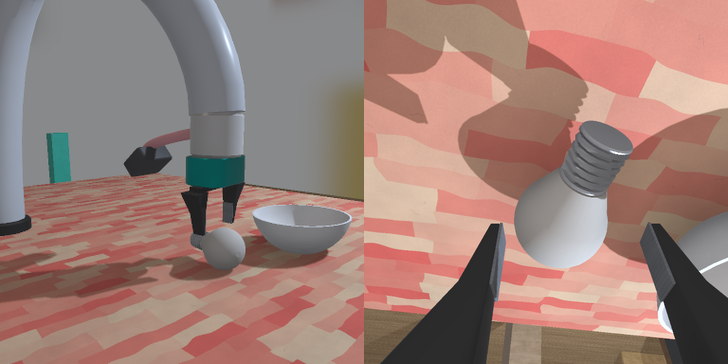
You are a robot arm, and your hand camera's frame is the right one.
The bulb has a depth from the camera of 11.3 cm.
